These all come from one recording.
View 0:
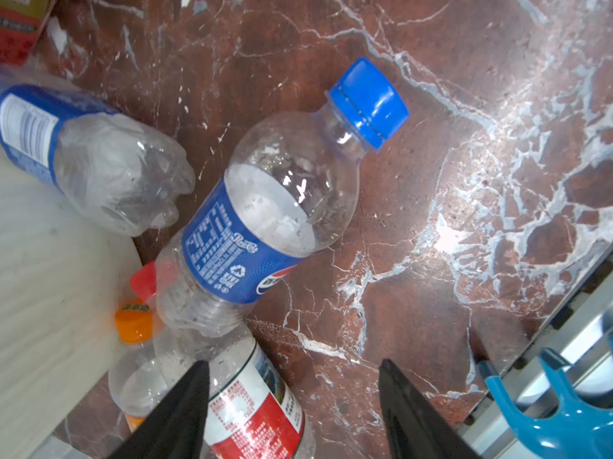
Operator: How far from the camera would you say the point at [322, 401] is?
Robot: about 22.2 centimetres
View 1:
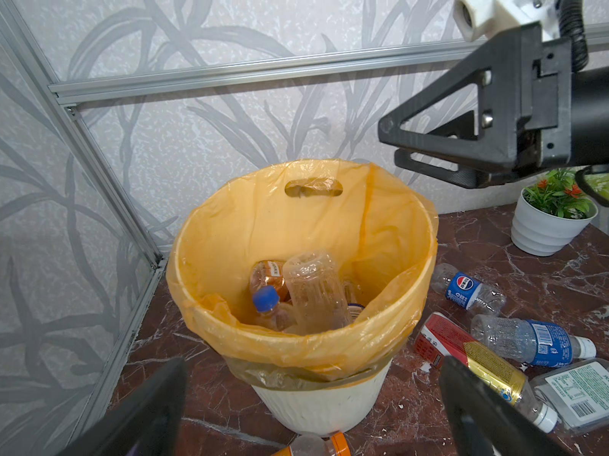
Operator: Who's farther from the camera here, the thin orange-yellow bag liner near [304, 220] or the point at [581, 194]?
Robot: the point at [581, 194]
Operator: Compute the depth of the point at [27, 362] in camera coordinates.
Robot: about 41.4 centimetres
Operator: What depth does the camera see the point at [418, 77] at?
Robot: about 53.9 centimetres
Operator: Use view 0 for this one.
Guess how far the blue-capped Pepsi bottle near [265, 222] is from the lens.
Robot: about 10.8 centimetres
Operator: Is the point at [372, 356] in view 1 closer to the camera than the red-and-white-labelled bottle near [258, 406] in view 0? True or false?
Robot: false
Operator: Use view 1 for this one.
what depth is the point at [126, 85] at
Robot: about 47.5 centimetres
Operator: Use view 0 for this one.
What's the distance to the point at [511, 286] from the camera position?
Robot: about 15.2 centimetres
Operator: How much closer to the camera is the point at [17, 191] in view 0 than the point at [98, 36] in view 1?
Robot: 30.8 centimetres
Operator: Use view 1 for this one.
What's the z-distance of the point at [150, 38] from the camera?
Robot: about 46.4 centimetres
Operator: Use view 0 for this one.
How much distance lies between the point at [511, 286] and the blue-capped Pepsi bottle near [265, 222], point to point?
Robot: about 14.4 centimetres
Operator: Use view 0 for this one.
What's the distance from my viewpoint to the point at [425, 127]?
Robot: about 13.3 centimetres
